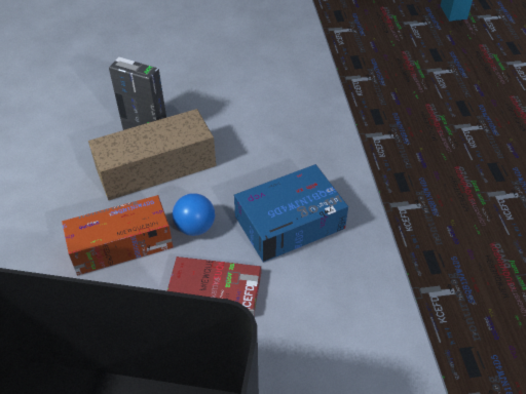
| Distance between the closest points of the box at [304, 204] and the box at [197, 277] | 0.01 m |
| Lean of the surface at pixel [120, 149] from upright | 90° |
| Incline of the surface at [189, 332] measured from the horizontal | 90° |
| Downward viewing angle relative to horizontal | 49° |
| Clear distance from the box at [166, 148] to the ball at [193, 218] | 0.04 m |
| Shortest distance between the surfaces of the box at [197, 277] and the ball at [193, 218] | 0.02 m |
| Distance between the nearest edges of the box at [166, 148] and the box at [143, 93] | 0.01 m |
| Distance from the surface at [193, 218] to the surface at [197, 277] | 0.05 m |
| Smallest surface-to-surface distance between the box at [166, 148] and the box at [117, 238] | 0.03 m |
